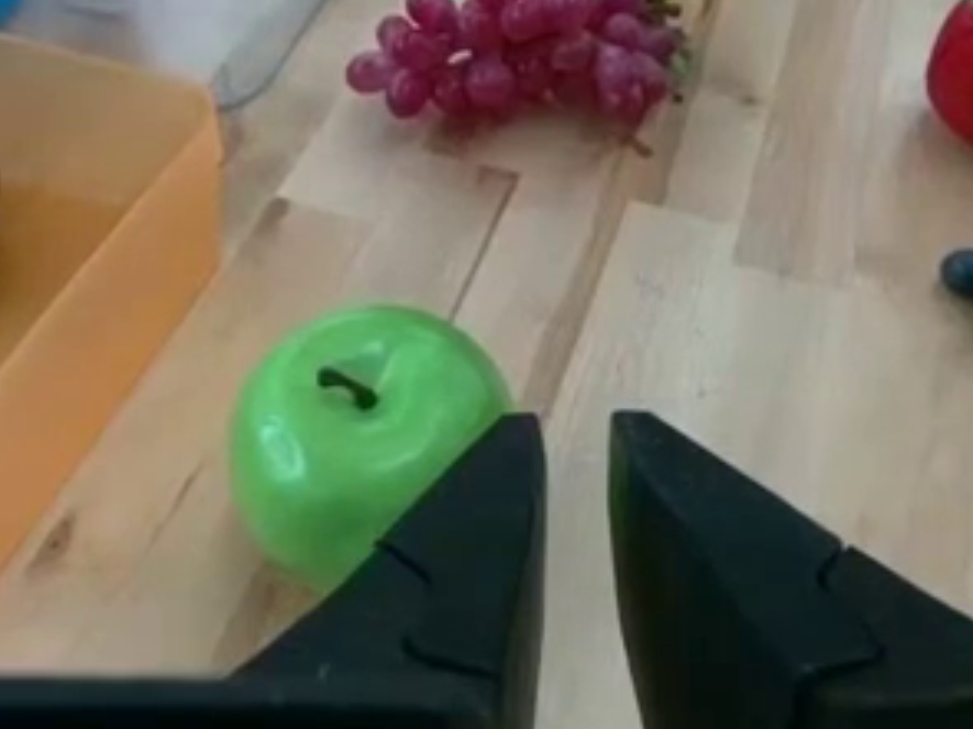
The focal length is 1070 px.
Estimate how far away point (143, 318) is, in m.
0.348
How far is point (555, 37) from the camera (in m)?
0.419
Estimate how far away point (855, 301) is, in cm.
38.3
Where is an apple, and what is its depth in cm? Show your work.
Location: (377, 390)
Endpoints: (248, 527), (446, 320)
Size in the image = √((446 − 248)² + (527 − 320)²) = 286 px
Physical size ≈ 7.5 cm
Distance = focal length × physical size / size in the image = 1070 × 7.5 / 286 = 28.1 cm
